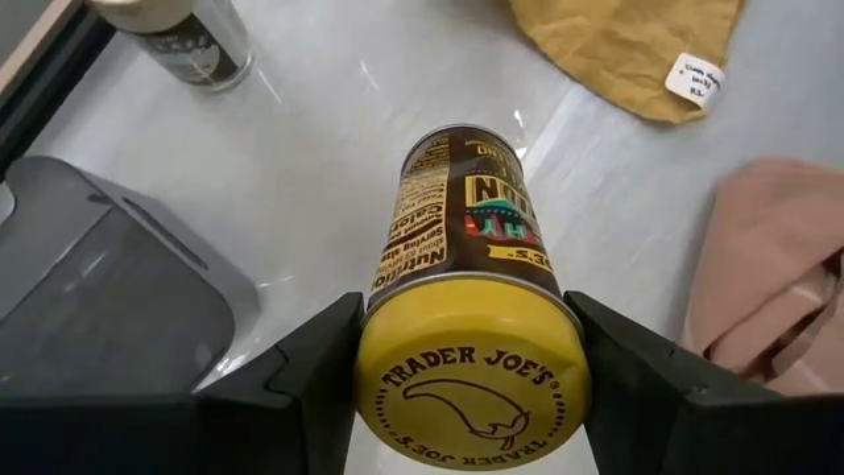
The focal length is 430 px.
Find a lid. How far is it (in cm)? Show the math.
Pixel: (472, 370)
Edge pixels: (356, 373), (587, 373)
Span in the image = 587 - 356 = 231 px
Physical span ≈ 4.3 cm
Distance = focal length * physical span / span in the image = 430 * 4.3 / 231 = 8.0 cm
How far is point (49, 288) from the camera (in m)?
0.279
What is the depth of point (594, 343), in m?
0.084
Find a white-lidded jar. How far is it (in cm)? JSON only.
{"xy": [189, 32], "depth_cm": 22.0}
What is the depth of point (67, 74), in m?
0.279
